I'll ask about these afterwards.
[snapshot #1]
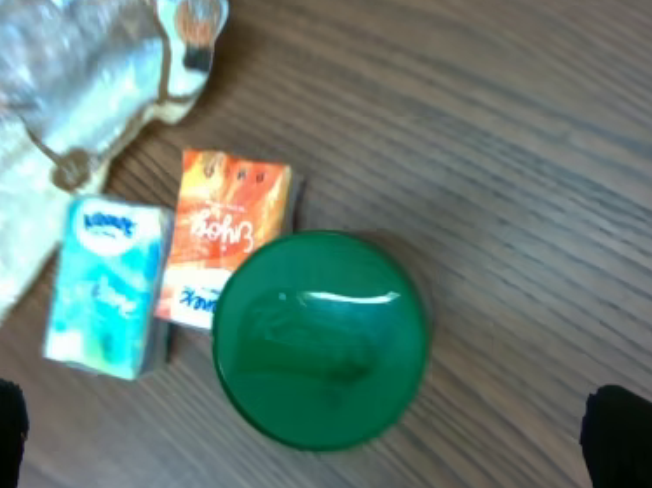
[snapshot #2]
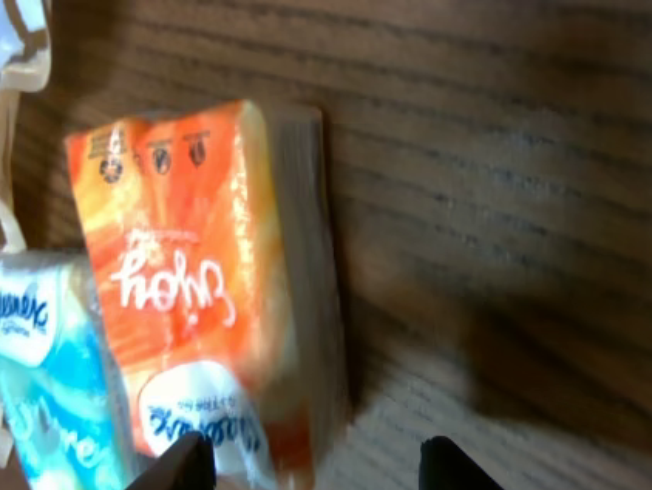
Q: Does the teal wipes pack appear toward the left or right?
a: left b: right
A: a: left
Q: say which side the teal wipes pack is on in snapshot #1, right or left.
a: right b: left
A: b: left
